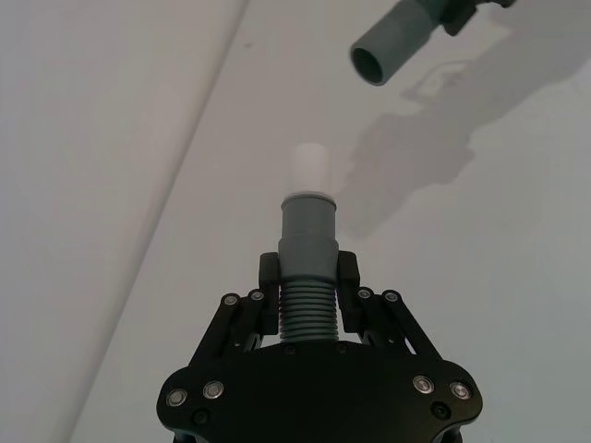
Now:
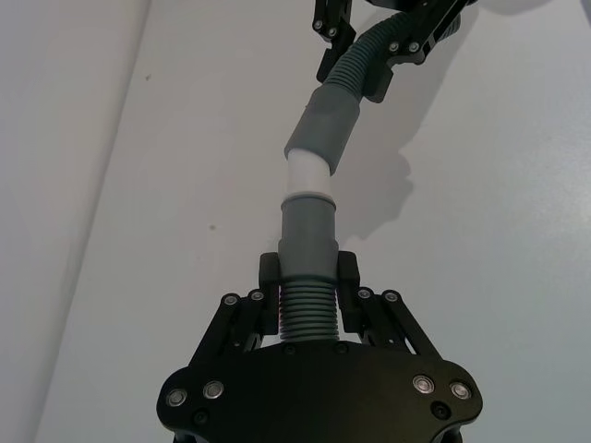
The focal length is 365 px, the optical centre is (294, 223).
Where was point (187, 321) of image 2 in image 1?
hidden
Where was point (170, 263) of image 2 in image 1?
[253, 233]
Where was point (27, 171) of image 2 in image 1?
[129, 122]
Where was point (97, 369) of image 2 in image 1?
[170, 321]
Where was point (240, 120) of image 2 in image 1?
[343, 102]
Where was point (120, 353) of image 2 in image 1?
[194, 310]
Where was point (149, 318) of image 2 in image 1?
[226, 283]
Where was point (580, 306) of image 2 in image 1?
out of view
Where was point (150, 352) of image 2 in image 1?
hidden
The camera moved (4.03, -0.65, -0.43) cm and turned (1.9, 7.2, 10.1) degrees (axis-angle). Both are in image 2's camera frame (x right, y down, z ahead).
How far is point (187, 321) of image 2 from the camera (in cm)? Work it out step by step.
Match in image 1: hidden, so can't triangulate
Estimated depth ~ 32.0 cm
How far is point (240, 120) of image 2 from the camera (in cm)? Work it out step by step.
Match in image 1: (343, 102)
Lens distortion: small
Corrected for the turn = (343, 102) rotated by (-1.9, -7.2, -10.1) degrees = (276, 113)
Parallax in x = 276 - 240 = 36 px
Pixels from centre = 276 - 294 = -18 px
Depth = (focal length * move right - pixels from centre * move ahead) / parallax = (365 * 4.03 - (-18) * (-0.43)) / 36 = (1470.95 - 7.74) / 36 = 1463.21 / 36 = 40.6 cm
